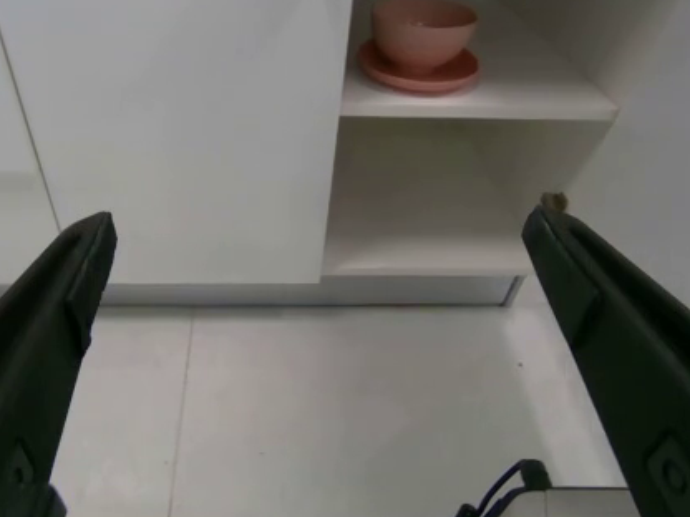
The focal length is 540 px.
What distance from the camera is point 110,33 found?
58.0cm

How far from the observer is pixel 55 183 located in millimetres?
687

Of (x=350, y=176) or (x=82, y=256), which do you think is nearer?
(x=82, y=256)

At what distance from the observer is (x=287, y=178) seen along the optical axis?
73.7 centimetres

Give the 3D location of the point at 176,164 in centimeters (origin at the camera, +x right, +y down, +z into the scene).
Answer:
(-22.2, -12.3, 69.8)

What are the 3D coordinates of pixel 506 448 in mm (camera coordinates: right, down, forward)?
(234, 278, 822)

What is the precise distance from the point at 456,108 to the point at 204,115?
323mm

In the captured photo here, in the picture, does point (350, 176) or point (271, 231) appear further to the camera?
point (350, 176)

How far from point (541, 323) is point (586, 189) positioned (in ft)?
0.91

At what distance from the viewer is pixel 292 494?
0.73 meters

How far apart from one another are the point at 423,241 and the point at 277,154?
34.3 centimetres

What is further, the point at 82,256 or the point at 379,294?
the point at 379,294

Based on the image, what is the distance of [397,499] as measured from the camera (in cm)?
74.2

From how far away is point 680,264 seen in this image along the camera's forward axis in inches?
27.51

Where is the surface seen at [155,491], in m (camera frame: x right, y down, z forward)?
(-0.254, 0.313, 0.702)

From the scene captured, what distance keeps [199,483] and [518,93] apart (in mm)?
684

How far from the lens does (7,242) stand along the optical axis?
0.74 meters

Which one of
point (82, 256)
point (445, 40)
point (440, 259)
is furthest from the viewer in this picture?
point (440, 259)

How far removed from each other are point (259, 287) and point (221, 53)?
0.41m

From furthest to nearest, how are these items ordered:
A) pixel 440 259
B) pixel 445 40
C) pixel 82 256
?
1. pixel 440 259
2. pixel 445 40
3. pixel 82 256

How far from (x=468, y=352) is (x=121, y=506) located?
58.4cm

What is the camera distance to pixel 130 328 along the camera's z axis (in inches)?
34.63

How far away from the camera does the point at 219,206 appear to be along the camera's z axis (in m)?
0.75
